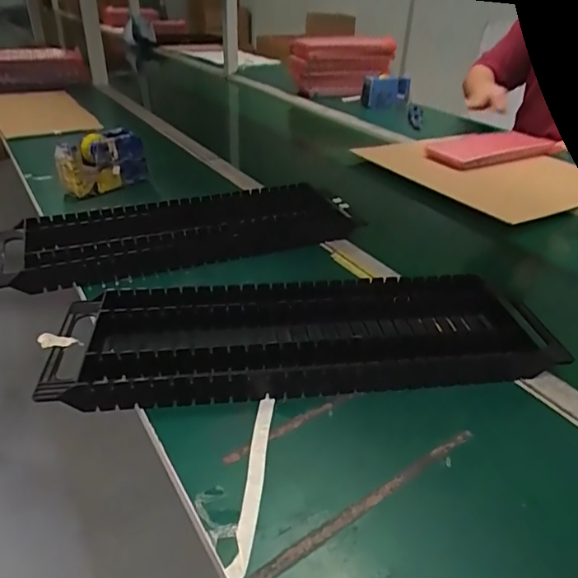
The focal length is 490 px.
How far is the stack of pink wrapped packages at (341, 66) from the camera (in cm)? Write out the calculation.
Edge pixels: (285, 61), (392, 61)
Real size ≈ 29.2 cm
Apparent size = 392 − 285 = 107 px
Distance = focal length × real size ÷ apparent size = 490 × 29.2 ÷ 107 = 133.7 cm
